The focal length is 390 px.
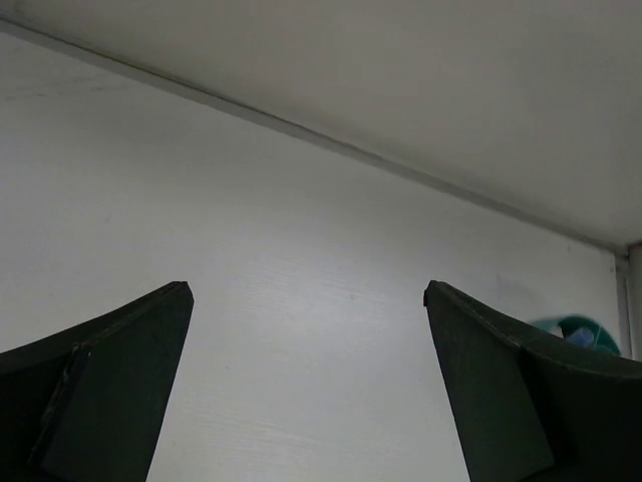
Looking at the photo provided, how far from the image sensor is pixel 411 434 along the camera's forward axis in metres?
0.513

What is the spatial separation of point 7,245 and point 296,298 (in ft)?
1.079

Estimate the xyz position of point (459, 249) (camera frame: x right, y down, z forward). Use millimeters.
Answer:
(215, 4, 619)

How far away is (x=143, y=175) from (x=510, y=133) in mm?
478

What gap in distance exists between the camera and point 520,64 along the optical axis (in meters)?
0.415

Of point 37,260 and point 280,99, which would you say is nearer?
point 37,260

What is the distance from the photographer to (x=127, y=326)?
10.2 centimetres

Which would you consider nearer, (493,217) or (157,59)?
(157,59)

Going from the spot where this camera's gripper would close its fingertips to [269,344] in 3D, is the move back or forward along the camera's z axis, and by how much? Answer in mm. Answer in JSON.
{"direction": "forward", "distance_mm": 336}

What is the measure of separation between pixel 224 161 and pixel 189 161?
0.046 m

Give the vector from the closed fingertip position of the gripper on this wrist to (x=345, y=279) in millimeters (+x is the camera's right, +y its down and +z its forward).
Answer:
(36, 29, 393)

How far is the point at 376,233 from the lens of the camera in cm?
57.9

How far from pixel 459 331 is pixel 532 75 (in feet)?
1.374

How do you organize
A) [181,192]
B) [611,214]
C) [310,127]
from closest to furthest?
[181,192] < [310,127] < [611,214]

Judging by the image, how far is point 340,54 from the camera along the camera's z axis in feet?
1.473

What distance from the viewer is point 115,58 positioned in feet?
1.728

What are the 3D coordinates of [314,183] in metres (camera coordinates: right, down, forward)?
(-0.013, -0.092, 0.568)

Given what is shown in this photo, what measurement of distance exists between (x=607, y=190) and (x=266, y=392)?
57.6 centimetres

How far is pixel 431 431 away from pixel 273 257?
315 millimetres

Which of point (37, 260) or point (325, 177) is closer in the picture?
point (37, 260)

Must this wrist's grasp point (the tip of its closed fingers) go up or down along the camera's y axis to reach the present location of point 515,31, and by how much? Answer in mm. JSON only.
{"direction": "up", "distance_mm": 227}

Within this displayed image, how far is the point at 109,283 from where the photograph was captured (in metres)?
0.446

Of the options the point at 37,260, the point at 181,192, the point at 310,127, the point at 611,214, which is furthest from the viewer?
the point at 611,214

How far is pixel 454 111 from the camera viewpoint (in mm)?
500

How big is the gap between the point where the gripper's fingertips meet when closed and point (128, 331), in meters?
0.066

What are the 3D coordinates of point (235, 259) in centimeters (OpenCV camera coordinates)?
(-11.3, 1.6, 50.1)

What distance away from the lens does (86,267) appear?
0.443m
